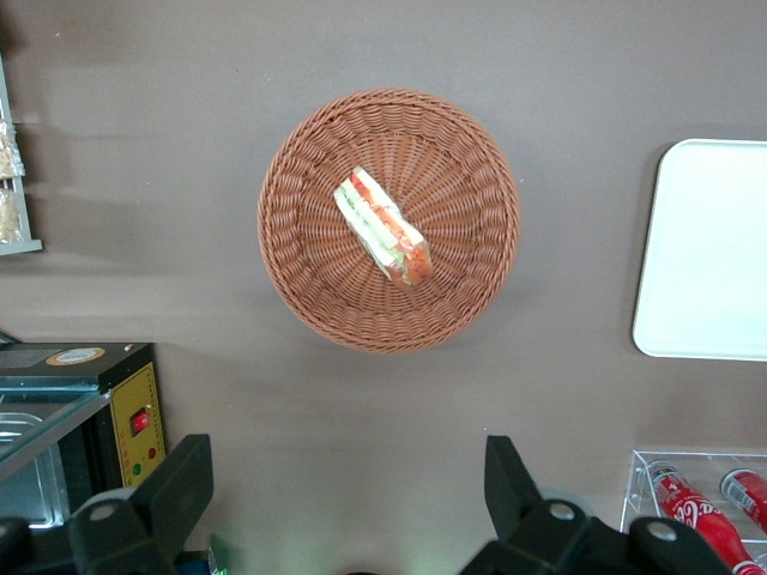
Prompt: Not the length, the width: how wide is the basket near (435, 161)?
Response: I'd put it at 29.0 cm.

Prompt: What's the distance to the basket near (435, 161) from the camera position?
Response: I'd estimate 54.6 cm.

